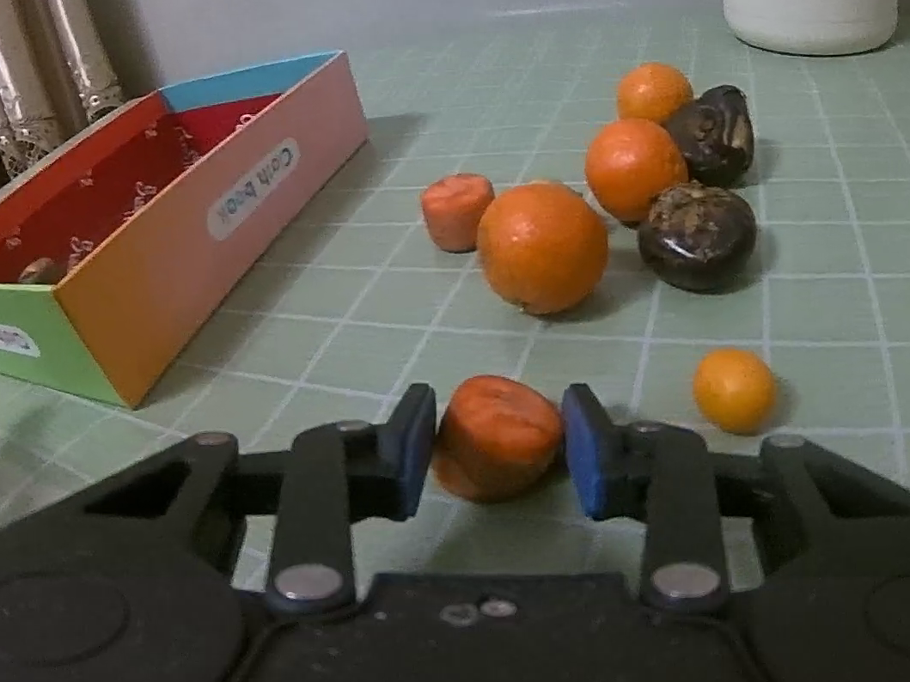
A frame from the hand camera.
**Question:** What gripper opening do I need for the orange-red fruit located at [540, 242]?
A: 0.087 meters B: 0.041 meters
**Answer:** B

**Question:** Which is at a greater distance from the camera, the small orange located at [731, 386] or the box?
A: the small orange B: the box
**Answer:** B

